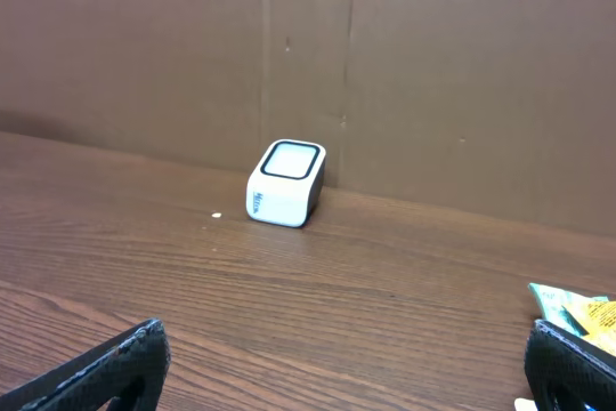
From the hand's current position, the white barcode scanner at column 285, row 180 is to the left.
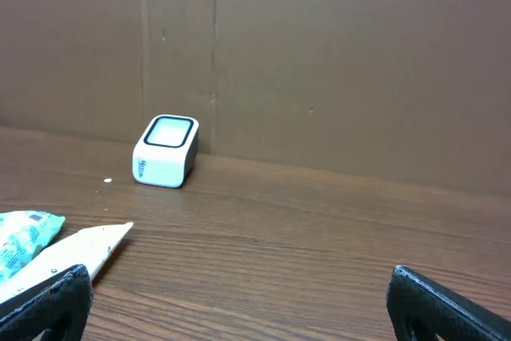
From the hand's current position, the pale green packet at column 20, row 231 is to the left.
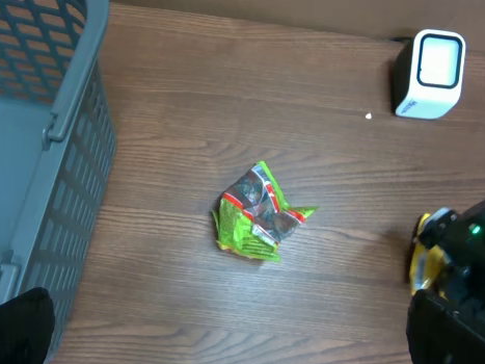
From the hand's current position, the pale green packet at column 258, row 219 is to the right.
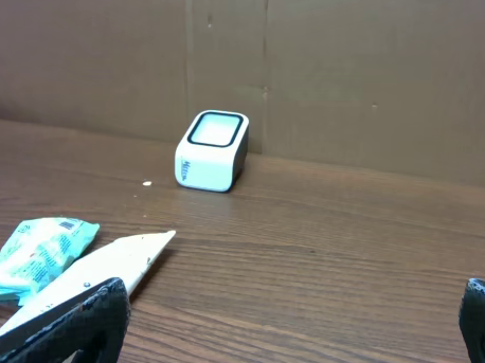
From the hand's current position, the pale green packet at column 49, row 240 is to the left.
